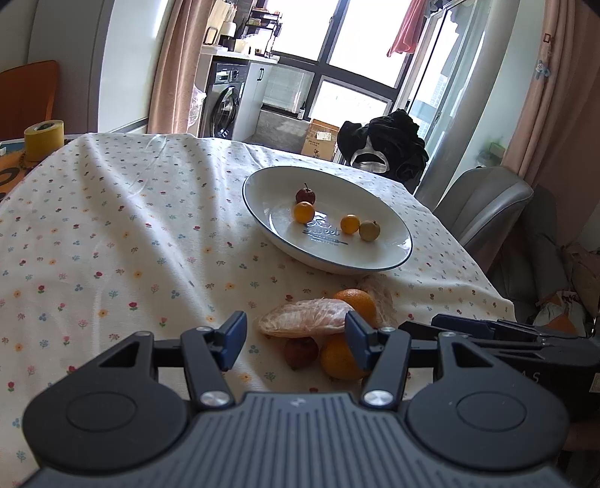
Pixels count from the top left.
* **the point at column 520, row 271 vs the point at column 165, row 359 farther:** point at column 520, row 271
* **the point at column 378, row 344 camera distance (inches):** 4
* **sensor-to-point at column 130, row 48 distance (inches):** 25
